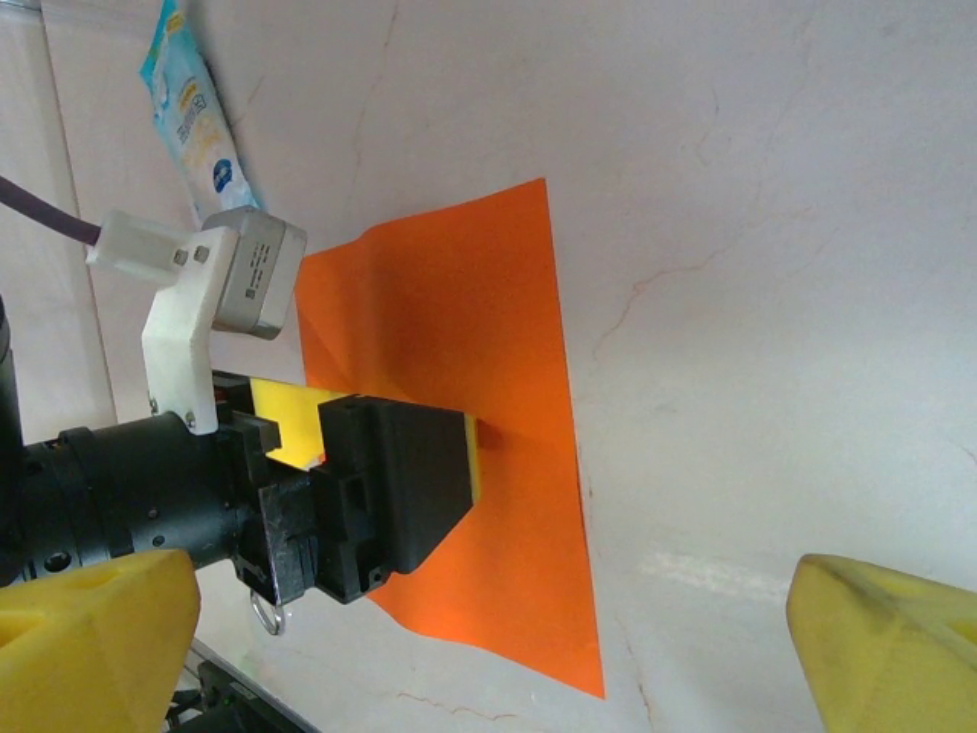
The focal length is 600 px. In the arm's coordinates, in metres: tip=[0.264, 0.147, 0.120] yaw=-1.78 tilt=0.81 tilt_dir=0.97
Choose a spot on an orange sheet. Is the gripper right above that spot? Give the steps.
Orange sheet: at (432, 312)
Going straight down, the gripper lands at: (761, 436)
Gap right in the image ≈ -0.143 m
Gap up in the image ≈ 0.025 m
Image right, in the arm's axes = (cos(yaw), sin(yaw)) = (cos(-1.78), sin(-1.78)) = (-0.208, -0.978)
Image up, in the arm's axes = (-sin(yaw), cos(yaw)) = (0.978, -0.208)
Move = gap right * image right + gap up * image up = -0.143 * (-0.208, -0.978) + 0.025 * (0.978, -0.208) = (0.054, 0.135) m
Target = tip + move = (0.264, 0.147) + (0.054, 0.135) = (0.318, 0.282) m
Length of the move = sqrt(0.054^2 + 0.135^2) = 0.145 m
Lined up (within 0.02 m)? 0.145 >= 0.02, so no
